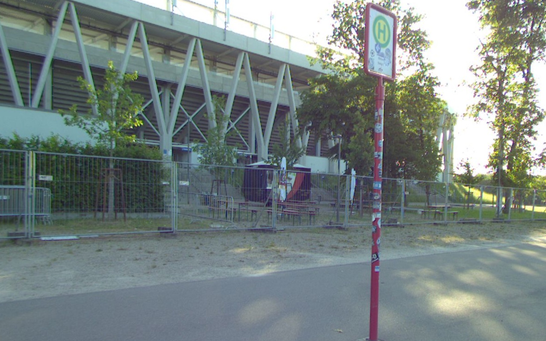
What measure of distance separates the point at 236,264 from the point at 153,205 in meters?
11.1

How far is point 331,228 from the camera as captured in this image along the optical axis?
634 inches

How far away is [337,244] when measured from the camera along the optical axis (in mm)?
11465

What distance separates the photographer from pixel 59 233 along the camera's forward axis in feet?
39.0

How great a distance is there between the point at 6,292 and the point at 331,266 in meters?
5.20

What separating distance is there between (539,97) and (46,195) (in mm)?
34400

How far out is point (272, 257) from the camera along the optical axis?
29.9ft

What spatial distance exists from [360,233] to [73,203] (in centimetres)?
1022

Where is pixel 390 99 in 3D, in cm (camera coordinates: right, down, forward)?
(107, -61, 423)

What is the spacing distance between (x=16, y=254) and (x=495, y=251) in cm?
1102

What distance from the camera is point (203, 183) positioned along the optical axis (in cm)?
5207

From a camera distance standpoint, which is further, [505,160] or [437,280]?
[505,160]

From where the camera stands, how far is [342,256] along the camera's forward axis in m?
9.75

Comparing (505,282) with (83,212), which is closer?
(505,282)

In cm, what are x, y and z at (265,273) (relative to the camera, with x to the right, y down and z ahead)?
(-13, 165, 752)

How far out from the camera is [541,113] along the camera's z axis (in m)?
32.3

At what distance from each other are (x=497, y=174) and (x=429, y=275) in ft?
98.0

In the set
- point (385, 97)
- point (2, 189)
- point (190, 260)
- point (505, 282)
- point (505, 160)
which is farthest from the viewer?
point (505, 160)

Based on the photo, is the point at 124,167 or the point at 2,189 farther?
the point at 124,167

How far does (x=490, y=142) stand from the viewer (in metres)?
38.9

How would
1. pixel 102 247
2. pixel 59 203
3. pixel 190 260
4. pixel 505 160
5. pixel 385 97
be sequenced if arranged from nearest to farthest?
1. pixel 385 97
2. pixel 190 260
3. pixel 102 247
4. pixel 59 203
5. pixel 505 160

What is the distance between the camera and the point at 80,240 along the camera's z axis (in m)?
10.7

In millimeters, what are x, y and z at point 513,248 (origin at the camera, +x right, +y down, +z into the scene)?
(6672, 2092, 12596)
